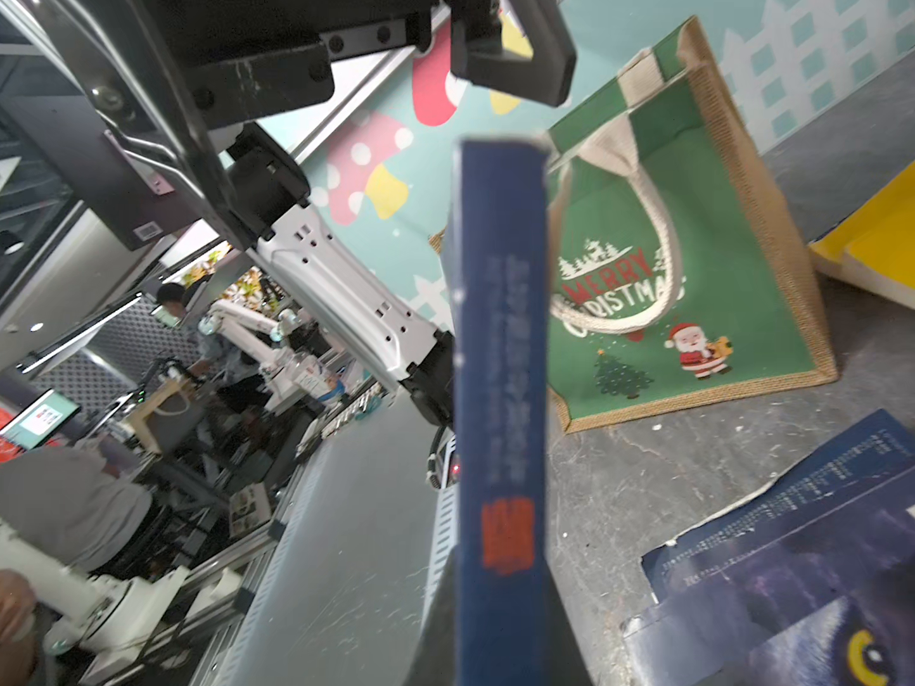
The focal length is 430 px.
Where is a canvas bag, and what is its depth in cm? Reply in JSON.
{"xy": [685, 308], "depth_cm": 34.5}
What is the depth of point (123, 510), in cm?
214.7
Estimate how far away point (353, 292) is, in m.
0.459
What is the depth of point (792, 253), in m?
0.324
